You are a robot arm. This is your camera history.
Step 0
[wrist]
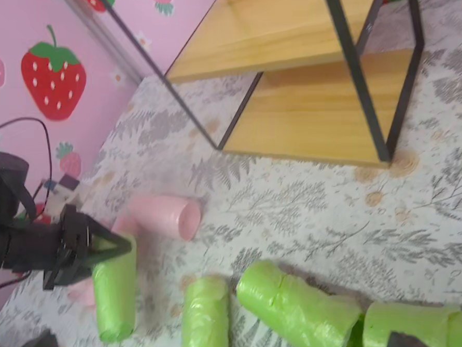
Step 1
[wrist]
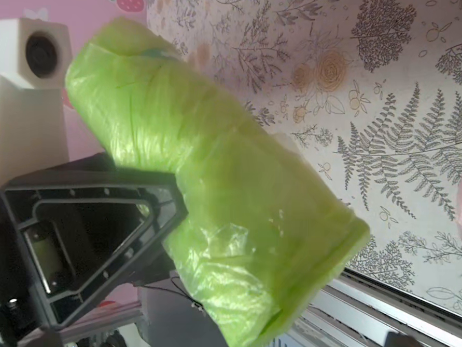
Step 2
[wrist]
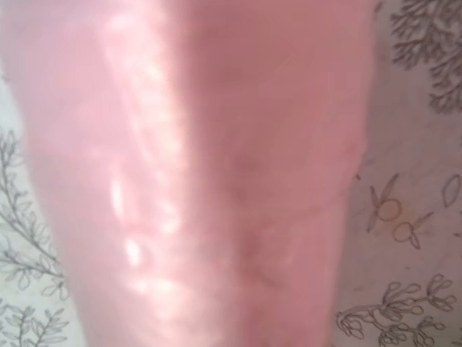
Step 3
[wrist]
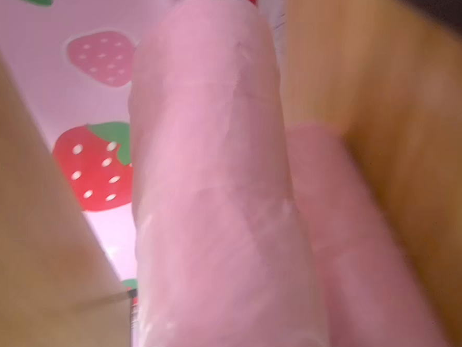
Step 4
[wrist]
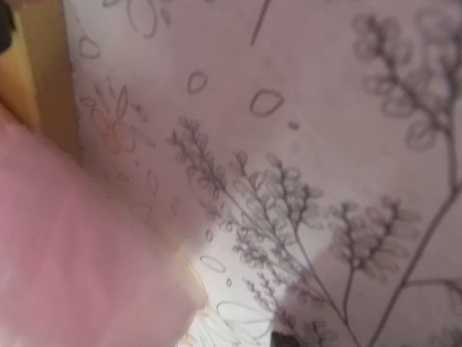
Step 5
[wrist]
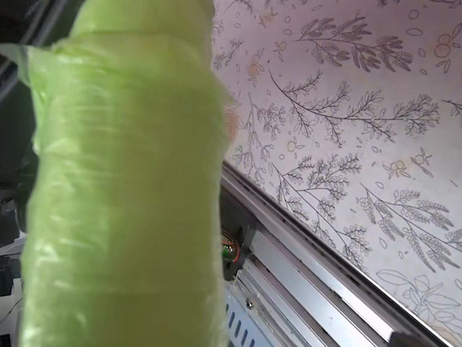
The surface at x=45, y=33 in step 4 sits 8.2 cm from the camera.
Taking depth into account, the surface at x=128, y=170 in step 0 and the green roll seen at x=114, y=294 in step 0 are 36.8 cm apart.
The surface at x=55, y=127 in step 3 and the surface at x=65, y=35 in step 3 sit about 11.5 cm from each other.
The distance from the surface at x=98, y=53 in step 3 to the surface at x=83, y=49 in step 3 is 1.4 cm.
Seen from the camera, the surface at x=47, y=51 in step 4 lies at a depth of 8.5 cm.
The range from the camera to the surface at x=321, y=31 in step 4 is 4.9 cm.
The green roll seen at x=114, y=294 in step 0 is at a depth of 44.4 cm.
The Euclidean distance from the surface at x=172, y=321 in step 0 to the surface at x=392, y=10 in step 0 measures 59.7 cm.
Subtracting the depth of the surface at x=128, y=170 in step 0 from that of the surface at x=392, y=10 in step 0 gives -15.5 cm.
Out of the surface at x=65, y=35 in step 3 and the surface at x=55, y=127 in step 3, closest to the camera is the surface at x=65, y=35 in step 3.
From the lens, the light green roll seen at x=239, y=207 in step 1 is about 11.4 cm away.
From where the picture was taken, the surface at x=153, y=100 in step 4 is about 8.1 cm away.
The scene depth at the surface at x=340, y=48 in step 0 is 34.2 cm.
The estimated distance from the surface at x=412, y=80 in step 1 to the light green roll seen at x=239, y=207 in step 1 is 24.2 cm.
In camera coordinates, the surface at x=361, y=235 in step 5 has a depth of 25.5 cm.
